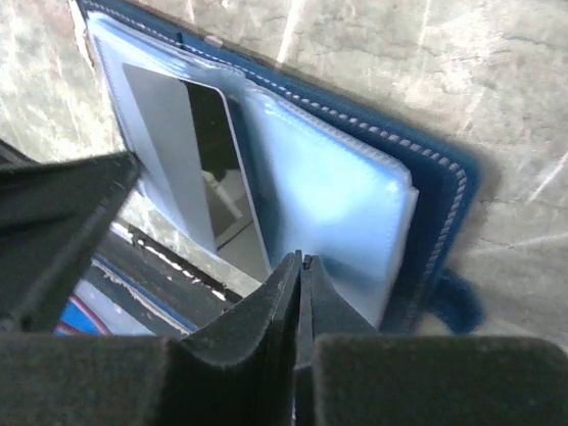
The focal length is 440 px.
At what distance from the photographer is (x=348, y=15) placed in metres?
0.11

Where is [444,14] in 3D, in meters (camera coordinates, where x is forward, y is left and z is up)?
(0.092, -0.035, 0.043)

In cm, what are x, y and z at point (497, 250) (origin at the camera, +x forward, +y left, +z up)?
(11.6, -5.8, -1.0)

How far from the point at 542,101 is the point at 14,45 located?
10.47 inches

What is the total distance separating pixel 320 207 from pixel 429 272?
3.9cm

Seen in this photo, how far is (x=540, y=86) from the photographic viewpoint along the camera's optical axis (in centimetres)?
8.7

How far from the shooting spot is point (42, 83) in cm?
25.3

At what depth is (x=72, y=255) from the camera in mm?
173

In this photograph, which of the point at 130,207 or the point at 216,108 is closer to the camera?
the point at 216,108

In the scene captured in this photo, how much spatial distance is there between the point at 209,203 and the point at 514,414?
163mm

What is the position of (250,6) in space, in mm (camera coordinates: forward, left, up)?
(126, 9, 59)

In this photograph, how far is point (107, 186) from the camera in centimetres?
19.2

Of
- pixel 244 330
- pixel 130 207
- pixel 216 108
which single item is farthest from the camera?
pixel 130 207

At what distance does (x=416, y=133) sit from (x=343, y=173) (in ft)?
0.08

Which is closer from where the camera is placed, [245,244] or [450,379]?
[450,379]

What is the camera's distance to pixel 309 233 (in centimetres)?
15.1

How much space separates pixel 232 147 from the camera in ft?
0.50

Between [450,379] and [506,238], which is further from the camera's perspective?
[506,238]

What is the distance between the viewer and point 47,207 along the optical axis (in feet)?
0.59

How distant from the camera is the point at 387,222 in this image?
12.1 centimetres

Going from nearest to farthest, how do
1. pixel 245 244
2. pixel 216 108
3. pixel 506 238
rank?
1. pixel 506 238
2. pixel 216 108
3. pixel 245 244

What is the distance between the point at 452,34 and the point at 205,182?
0.11 metres

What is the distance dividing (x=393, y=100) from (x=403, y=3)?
0.93 inches
